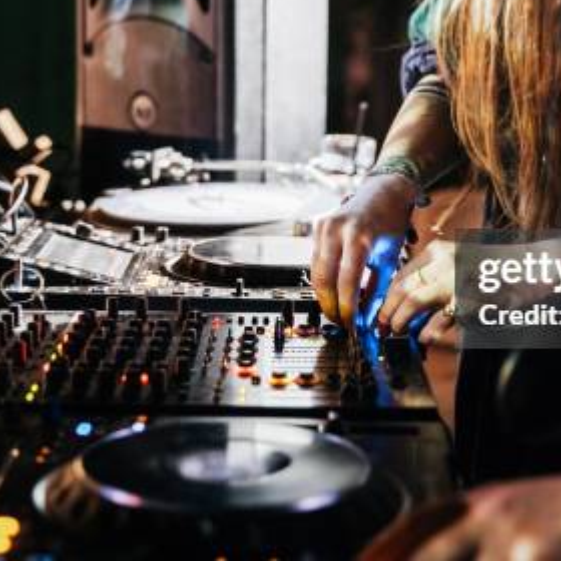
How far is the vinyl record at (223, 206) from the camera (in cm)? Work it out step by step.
Edges: (91, 206), (326, 206)
Actual span ≈ 39.1 cm
Span in pixels = 326 - 91 = 235 px
Focal length ≈ 1230 px
Depth = focal length * actual span / span in pixels = 1230 * 39.1 / 235 = 204.7 cm
